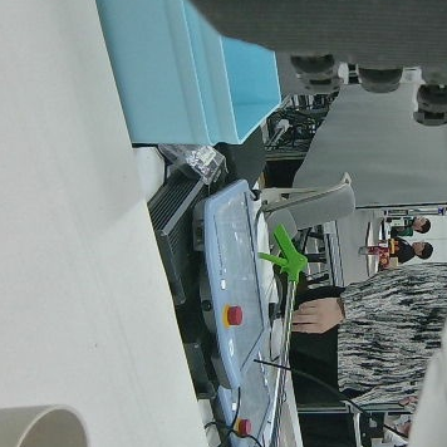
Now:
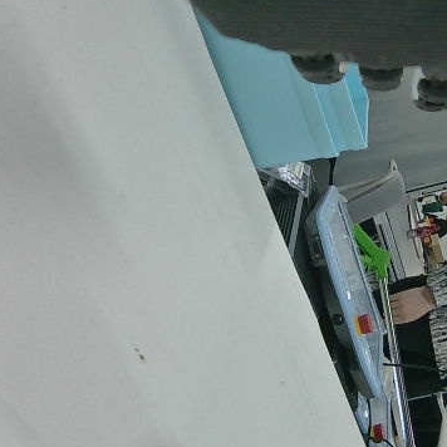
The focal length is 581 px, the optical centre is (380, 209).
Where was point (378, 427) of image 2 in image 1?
[244, 422]
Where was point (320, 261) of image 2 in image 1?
[200, 246]
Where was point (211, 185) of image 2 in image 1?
[58, 144]
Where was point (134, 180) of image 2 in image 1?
out of view
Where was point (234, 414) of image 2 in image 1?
[12, 358]
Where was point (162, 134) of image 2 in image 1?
[2, 85]
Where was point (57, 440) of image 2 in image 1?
out of view
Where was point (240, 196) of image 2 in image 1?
[98, 162]
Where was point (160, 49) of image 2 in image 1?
[28, 8]
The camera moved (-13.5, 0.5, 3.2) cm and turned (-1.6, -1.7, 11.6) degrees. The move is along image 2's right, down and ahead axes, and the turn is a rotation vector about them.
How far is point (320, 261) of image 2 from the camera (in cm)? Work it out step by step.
Same point in image 1: (200, 246)
Lens distortion: small
With the camera's turn undone = (200, 246) rotated by (1.6, 1.7, -11.6) degrees = (228, 263)
Disparity in x = 228 − 320 = -92 px
Pixels from centre = 228 − 380 = -152 px
Depth = (focal length × move right − pixels from centre × move ahead) / disparity = (581 × (-13.5) − (-152) × 3.2) / (-92) = (-7843.5 − (-486.4)) / (-92) = -7357.1 / (-92) = 80.0 cm
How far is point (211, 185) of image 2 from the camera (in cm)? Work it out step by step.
Same point in image 1: (58, 144)
Lens distortion: small
With the camera's turn undone = (58, 144) rotated by (1.6, 1.7, -11.6) degrees = (72, 192)
Disparity in x = 72 − 211 = -139 px
Pixels from centre = 72 − 380 = -308 px
Depth = (focal length × move right − pixels from centre × move ahead) / disparity = (581 × (-13.5) − (-308) × 3.2) / (-139) = (-7843.5 − (-985.6)) / (-139) = -6857.9 / (-139) = 49.3 cm
